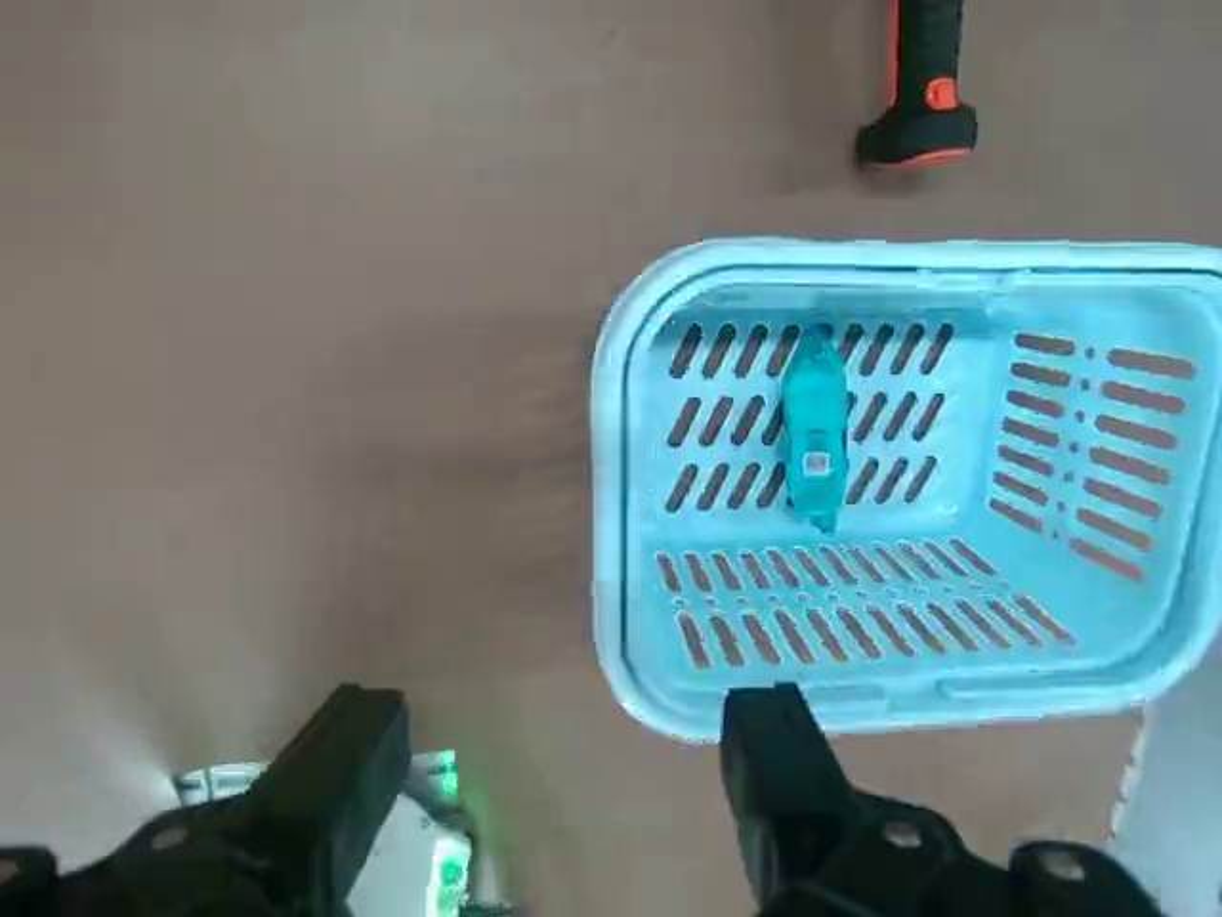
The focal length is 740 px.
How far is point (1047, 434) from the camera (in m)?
0.46
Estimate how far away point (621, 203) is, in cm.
45.3
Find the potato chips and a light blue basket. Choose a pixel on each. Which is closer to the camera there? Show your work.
Potato chips: at (820, 430), depth ≈ 46.3 cm
Light blue basket: at (631, 480), depth ≈ 31.9 cm
Compare the depths: 31.9 < 46.3
Closer: light blue basket
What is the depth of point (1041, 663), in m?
0.40
